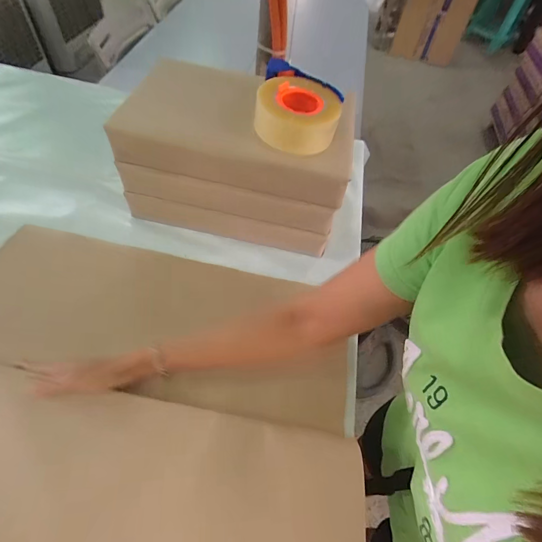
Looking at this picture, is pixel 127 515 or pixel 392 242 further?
pixel 127 515

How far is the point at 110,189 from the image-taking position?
642 mm

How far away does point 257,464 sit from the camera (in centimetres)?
36.6

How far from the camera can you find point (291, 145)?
47.9 cm

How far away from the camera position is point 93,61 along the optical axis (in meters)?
1.554

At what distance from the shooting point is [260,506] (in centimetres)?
34.5

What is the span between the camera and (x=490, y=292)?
0.681 ft

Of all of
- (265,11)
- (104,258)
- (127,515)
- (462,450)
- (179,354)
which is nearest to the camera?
(462,450)

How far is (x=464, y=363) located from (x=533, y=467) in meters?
0.065

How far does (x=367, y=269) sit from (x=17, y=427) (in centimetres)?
43.2

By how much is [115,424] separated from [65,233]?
34.5cm

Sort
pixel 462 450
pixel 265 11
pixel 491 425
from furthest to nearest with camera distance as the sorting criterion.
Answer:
pixel 265 11, pixel 462 450, pixel 491 425

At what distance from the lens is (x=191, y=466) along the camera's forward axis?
0.360 m

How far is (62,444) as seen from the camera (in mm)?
366

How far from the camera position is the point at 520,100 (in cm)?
159.3

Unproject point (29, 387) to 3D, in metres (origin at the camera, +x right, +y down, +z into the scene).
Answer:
(-0.291, 0.141, 0.389)

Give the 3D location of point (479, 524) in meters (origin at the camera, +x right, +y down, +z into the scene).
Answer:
(0.131, 0.160, 0.203)

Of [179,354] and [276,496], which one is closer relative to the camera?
[276,496]

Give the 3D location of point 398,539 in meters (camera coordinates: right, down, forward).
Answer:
(0.175, 0.368, 0.443)

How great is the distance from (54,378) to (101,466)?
0.398 ft

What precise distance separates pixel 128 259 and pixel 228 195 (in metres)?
0.209

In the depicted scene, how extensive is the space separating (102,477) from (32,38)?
1687 millimetres

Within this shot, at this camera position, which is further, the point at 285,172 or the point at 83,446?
the point at 285,172
